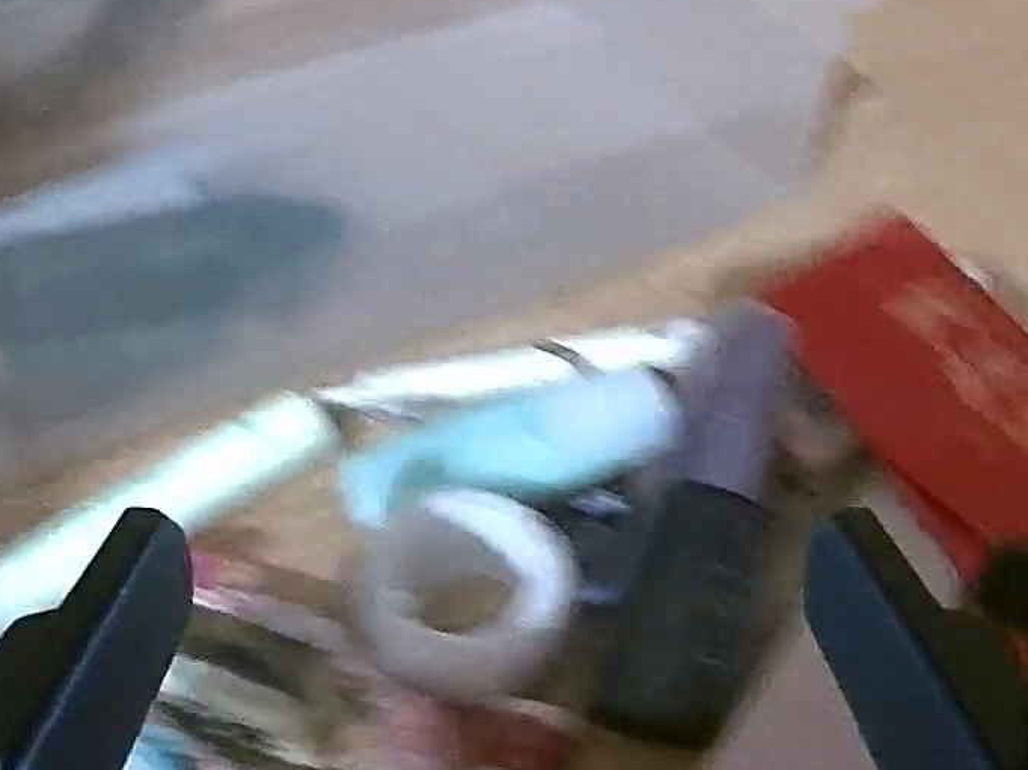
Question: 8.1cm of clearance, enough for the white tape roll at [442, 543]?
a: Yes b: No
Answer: a: Yes

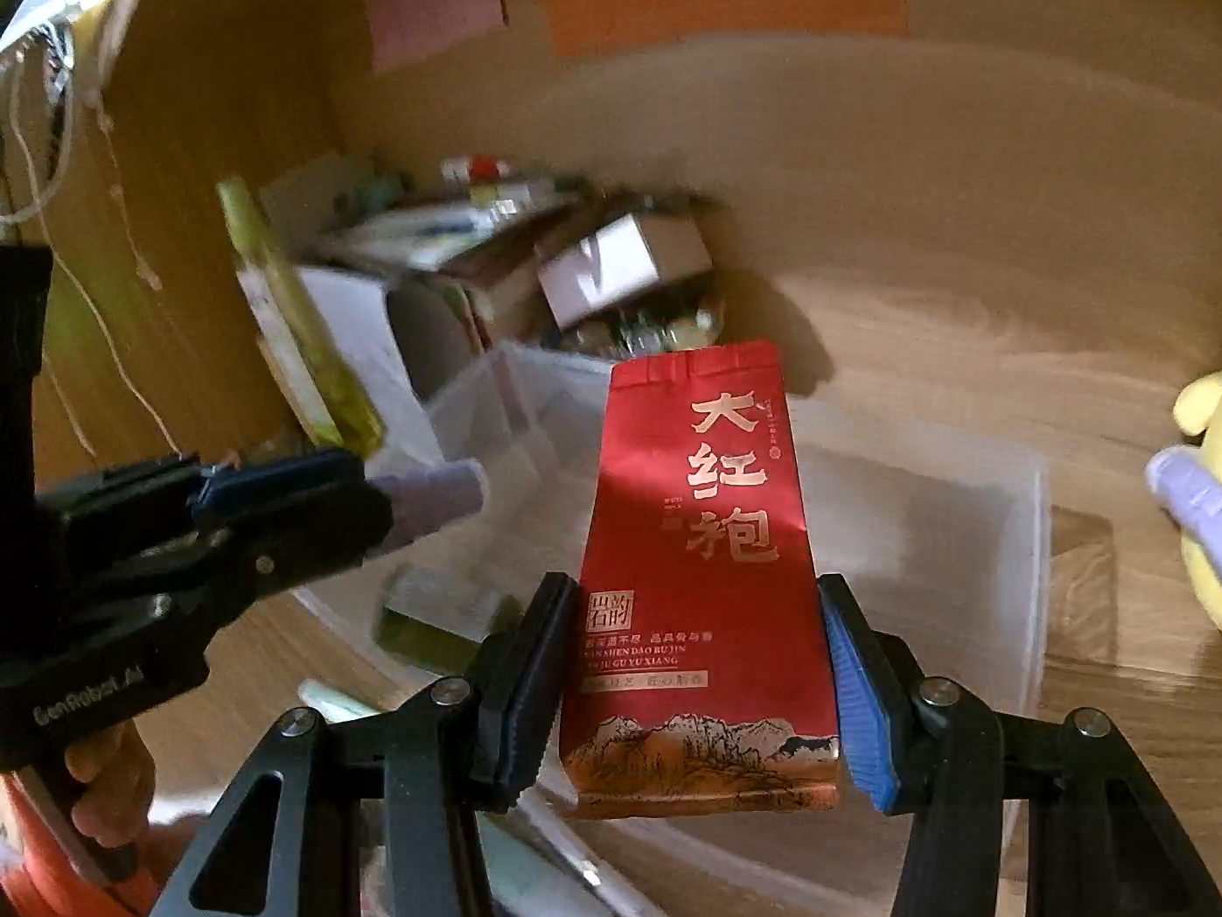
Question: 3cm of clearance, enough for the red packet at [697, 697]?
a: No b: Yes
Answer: a: No

